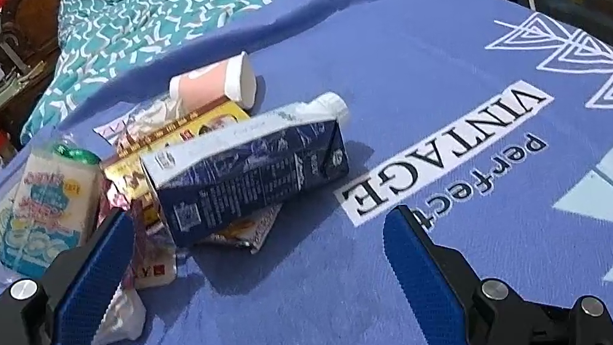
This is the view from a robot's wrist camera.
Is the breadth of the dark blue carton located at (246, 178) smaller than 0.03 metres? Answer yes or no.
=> no
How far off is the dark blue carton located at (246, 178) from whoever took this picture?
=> roughly 20.6 centimetres
